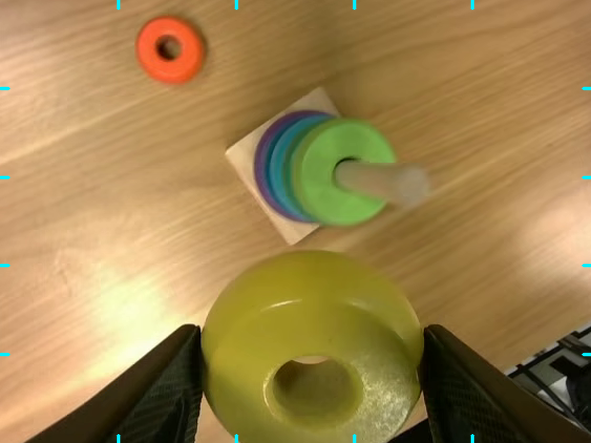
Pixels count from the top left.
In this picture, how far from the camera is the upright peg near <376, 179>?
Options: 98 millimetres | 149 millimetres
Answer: 149 millimetres
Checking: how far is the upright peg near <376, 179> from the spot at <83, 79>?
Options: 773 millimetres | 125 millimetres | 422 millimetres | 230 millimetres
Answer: 230 millimetres
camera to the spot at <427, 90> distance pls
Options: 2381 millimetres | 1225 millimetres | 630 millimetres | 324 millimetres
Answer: 324 millimetres
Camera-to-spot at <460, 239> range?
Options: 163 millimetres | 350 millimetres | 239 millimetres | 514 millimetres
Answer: 350 millimetres
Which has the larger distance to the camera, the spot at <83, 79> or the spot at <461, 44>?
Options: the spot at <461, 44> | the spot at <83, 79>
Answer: the spot at <461, 44>
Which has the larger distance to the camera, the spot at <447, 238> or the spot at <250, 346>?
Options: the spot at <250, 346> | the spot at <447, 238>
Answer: the spot at <447, 238>
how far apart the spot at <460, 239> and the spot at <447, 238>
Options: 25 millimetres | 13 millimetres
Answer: 13 millimetres
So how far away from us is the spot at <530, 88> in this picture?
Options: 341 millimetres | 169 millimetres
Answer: 341 millimetres
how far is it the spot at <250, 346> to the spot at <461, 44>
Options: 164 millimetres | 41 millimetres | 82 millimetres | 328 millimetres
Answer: 328 millimetres
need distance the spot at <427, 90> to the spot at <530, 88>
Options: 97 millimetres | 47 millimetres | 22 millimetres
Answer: 97 millimetres
